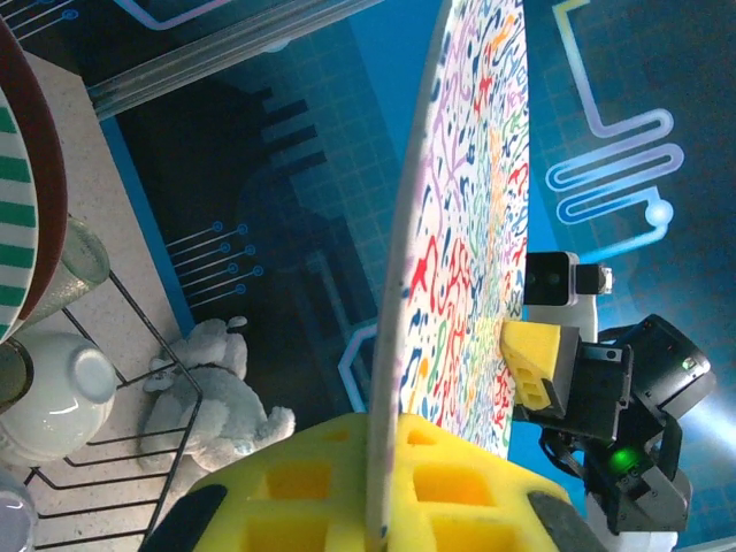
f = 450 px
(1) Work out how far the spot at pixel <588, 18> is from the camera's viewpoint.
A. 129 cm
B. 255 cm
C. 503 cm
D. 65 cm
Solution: D
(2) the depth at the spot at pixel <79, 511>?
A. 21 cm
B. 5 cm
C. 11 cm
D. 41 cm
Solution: D
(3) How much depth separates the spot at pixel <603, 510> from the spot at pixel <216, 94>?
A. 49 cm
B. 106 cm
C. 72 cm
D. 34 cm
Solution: D
